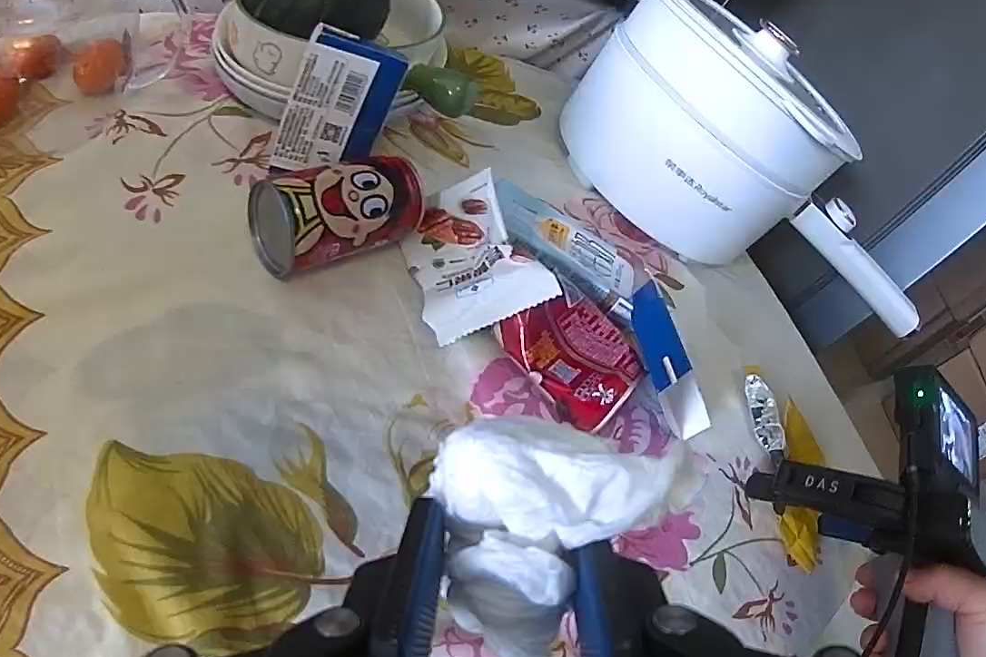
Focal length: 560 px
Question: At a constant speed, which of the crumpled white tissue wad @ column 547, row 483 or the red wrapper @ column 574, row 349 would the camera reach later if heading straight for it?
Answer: the red wrapper

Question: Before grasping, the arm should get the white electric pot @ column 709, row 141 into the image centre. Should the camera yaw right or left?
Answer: right

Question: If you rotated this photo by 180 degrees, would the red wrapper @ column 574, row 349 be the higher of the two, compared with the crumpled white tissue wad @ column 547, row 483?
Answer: no

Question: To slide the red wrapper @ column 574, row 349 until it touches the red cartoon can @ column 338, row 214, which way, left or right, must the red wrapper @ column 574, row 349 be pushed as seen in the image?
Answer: left

